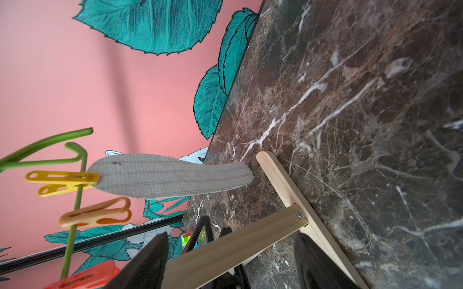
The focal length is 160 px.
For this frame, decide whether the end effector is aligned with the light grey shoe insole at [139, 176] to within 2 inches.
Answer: No
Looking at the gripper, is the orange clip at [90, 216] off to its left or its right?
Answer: It's left for the orange clip at [90, 216].
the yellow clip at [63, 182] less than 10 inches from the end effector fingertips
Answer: Yes
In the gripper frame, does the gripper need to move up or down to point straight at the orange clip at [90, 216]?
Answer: You'd move down.
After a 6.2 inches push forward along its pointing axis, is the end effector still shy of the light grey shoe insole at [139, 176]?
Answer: No
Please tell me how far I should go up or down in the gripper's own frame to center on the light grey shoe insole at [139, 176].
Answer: Go 1.3 inches down.
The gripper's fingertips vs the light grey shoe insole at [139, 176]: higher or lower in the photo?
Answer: In the photo, the gripper's fingertips appear lower than the light grey shoe insole at [139, 176].
